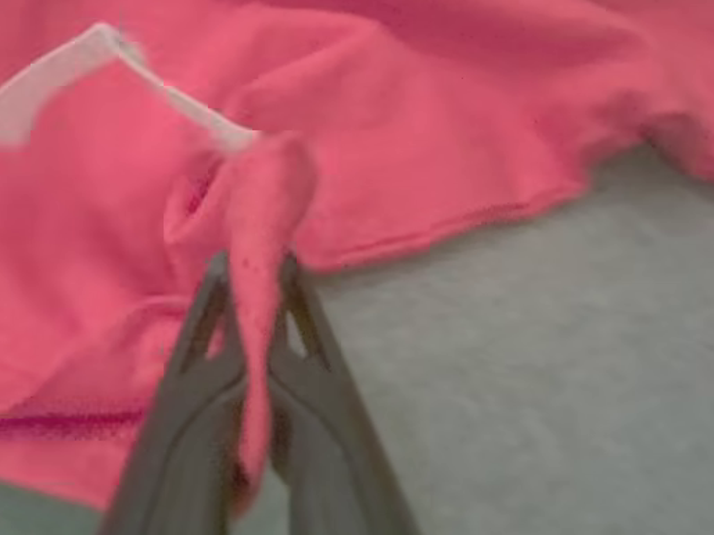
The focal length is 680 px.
Input: Between pixel <305, 94> and pixel <22, 212>, which is nearer the lens?
Output: Pixel <22, 212>.
Input: Distance of pixel <21, 4> from the lens?
Output: About 158 mm.
Input: How far from pixel <696, 74> is pixel <305, 94>?
Output: About 120 mm.
Input: Distance of pixel <476, 390> from the lens?
Output: About 158 mm.
Input: How far back from the lens is pixel <569, 268>?
Output: About 178 mm.
Input: distance camera pixel <650, 15>
Output: About 215 mm.
Input: Say how far pixel <476, 390> is from pixel <21, 4>.
Output: About 146 mm.
